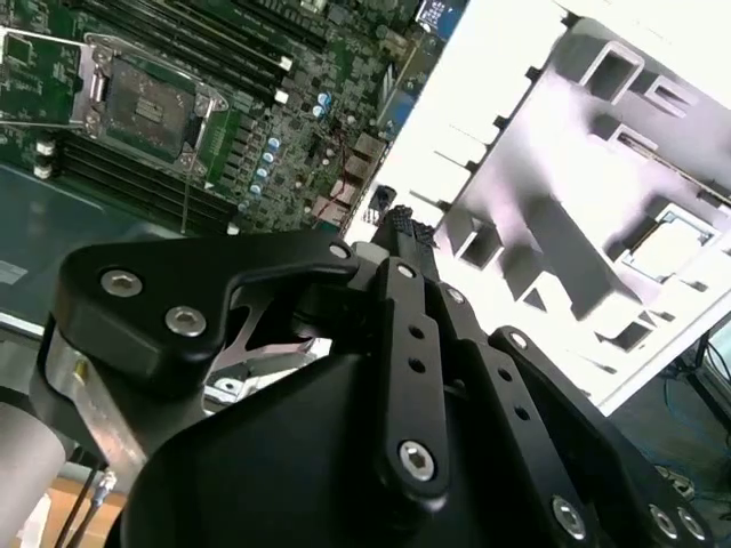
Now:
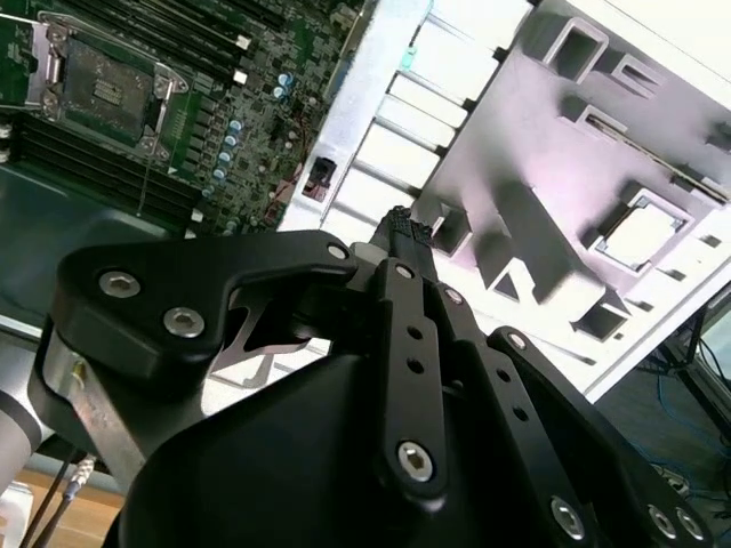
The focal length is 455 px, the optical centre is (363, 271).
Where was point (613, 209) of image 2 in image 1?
[640, 223]
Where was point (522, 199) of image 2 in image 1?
[551, 213]
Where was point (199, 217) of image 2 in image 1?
[235, 231]
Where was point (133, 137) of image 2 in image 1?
[172, 153]
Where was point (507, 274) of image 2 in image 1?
[535, 286]
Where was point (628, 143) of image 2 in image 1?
[658, 160]
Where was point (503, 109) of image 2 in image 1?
[534, 126]
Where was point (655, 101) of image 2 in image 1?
[684, 119]
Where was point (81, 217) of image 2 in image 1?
[120, 232]
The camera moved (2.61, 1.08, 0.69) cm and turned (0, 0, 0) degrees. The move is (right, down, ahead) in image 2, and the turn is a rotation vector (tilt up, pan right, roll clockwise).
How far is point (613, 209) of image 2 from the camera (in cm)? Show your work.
Match in image 1: (640, 223)
Lens distortion: small
Without the rotation = (640, 223) rotated by (0, 0, 0) degrees = (640, 223)
Shift in x = 640 - 613 = 27 px
Pixels from centre = 640 - 363 = 277 px
Depth = (focal length * move right - pixels from centre * move ahead) / shift = (455 * 2.61 - 277 * 0.69) / 27 = (1187.55 - 191.13) / 27 = 996.42 / 27 = 36.9 cm
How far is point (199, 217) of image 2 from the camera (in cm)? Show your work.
Match in image 1: (235, 231)
Lens distortion: small
Without the rotation = (235, 231) rotated by (0, 0, 0) degrees = (235, 231)
Shift in x = 235 - 199 = 36 px
Pixels from centre = 235 - 363 = -128 px
Depth = (focal length * move right - pixels from centre * move ahead) / shift = (455 * 2.61 - (-128) * 0.69) / 36 = (1187.55 - (-88.32)) / 36 = 1275.87 / 36 = 35.4 cm
